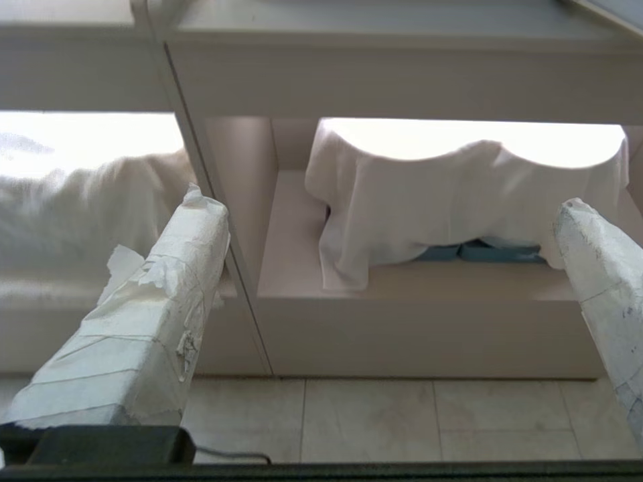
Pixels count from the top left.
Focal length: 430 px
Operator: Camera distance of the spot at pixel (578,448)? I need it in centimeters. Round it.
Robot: roughly 100 centimeters
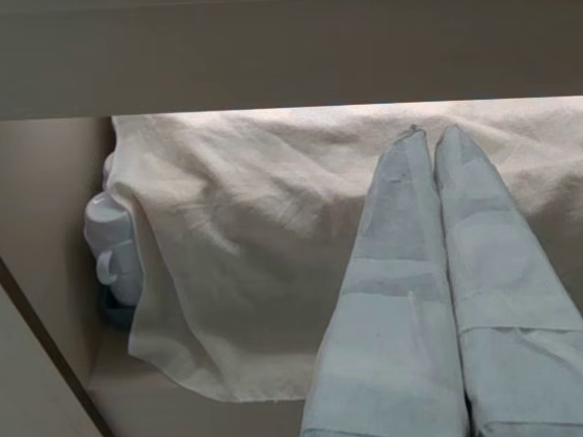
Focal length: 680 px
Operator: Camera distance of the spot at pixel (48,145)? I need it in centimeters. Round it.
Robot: roughly 73 centimeters
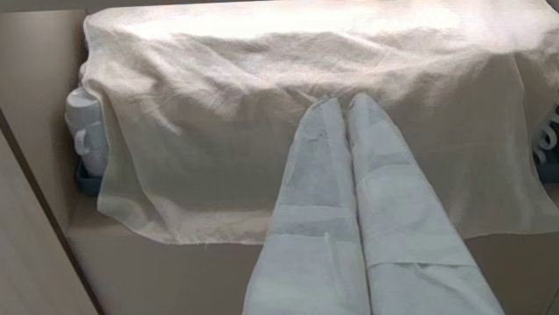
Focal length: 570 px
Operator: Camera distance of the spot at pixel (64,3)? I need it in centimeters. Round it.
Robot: roughly 62 centimeters
